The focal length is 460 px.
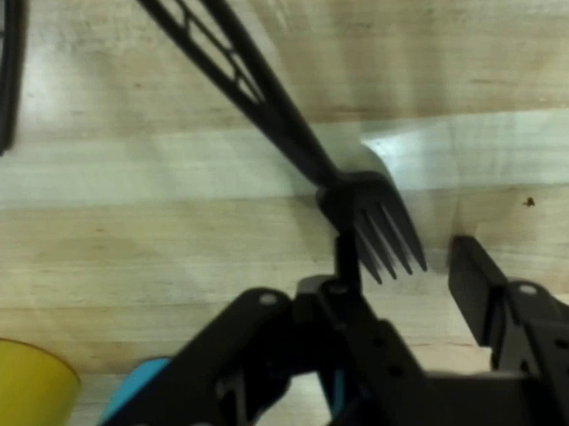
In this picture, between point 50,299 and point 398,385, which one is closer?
point 398,385

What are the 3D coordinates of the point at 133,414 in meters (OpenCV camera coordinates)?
(-0.026, 0.035, 0.082)

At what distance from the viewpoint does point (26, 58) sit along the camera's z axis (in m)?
0.140

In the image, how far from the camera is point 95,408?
26.4cm

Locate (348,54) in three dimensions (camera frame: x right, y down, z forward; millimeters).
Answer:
(18, -44, 126)

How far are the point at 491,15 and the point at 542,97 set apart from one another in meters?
0.029

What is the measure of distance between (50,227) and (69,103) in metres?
0.057

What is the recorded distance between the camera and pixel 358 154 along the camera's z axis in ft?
0.476

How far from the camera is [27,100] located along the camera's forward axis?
0.489ft

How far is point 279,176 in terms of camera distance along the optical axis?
0.505 ft

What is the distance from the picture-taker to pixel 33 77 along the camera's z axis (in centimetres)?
14.4

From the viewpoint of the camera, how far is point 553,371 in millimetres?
83

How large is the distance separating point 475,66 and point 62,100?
123 millimetres

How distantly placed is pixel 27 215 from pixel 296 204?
0.101m

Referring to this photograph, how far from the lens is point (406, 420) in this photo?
70mm

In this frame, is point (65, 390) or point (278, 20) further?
point (65, 390)

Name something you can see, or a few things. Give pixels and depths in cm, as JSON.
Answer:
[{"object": "black plastic fork", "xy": [291, 139], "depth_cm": 13.7}]
